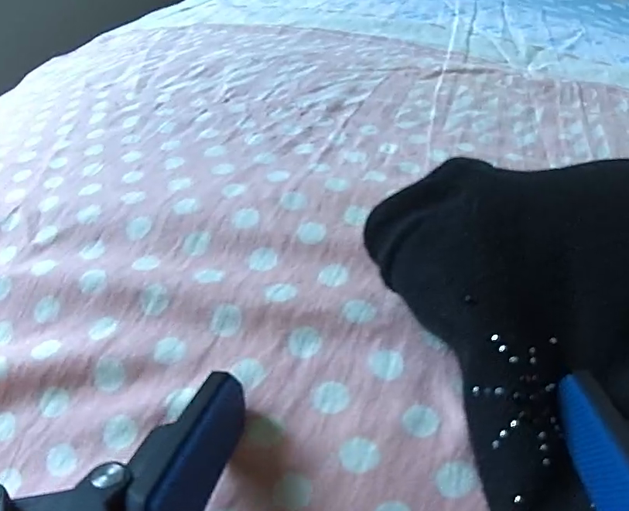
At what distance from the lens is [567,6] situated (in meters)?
0.60

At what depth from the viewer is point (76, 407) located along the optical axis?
4.66 inches

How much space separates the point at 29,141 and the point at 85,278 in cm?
13.1

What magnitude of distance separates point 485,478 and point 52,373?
12.4 cm

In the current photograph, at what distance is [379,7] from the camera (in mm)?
424

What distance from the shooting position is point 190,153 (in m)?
0.21

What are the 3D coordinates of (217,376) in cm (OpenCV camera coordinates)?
(-2.4, 2.9, 11.2)

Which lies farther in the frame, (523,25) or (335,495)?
(523,25)

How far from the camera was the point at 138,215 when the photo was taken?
17.5 centimetres

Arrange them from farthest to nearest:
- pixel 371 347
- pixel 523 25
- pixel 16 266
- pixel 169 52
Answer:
pixel 523 25 > pixel 169 52 > pixel 16 266 > pixel 371 347

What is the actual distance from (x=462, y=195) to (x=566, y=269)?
0.04 meters

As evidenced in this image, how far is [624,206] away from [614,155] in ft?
0.42

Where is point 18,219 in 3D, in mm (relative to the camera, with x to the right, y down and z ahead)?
(-129, -15, 175)

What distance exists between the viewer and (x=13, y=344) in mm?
131

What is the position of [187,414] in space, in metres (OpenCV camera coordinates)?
(-0.028, 0.034, 0.095)

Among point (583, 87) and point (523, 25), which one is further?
point (523, 25)

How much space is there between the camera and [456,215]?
12.5 centimetres

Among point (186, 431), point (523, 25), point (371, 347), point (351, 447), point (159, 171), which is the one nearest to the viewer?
point (186, 431)

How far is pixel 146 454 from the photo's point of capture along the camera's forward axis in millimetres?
80

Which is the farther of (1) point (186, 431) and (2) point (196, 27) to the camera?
(2) point (196, 27)

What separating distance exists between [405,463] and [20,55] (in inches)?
50.33

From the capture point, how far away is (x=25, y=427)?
0.369ft

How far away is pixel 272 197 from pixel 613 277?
4.92 inches
